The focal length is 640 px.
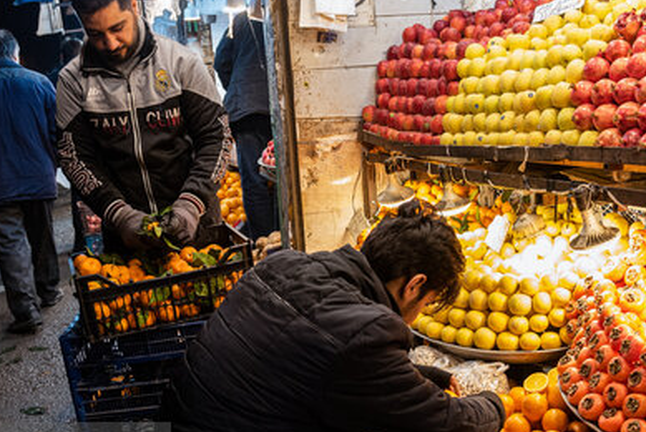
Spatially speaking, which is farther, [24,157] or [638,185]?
[24,157]

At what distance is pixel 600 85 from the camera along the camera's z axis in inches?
128

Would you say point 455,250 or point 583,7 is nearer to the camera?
point 455,250

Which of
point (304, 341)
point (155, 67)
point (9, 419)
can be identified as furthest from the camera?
point (9, 419)

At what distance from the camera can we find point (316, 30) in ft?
18.0

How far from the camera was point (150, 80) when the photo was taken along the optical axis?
3.64 meters

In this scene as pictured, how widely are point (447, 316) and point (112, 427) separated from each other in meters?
2.04

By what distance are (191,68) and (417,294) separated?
2.10m

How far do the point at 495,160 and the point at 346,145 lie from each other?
2.01 metres

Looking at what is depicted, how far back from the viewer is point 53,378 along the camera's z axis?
5.11 metres

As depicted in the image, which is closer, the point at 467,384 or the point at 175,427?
the point at 175,427

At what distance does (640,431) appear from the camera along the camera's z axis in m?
2.51

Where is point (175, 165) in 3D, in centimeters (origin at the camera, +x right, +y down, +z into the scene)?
(-88, -30, 381)

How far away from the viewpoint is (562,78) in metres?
3.65

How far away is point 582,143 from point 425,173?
1.74 metres

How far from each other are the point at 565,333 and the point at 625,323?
624 millimetres

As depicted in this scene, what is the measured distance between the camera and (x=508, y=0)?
535cm

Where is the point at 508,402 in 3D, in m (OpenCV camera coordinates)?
(0.91, 0.91, 3.05)

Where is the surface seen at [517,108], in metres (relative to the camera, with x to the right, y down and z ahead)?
(1.17, -0.64, 3.91)

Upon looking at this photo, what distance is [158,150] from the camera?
12.3ft

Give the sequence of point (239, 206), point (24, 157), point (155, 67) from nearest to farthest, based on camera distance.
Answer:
point (155, 67) → point (24, 157) → point (239, 206)

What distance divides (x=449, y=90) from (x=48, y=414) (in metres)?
3.75

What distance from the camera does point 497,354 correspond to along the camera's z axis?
355cm
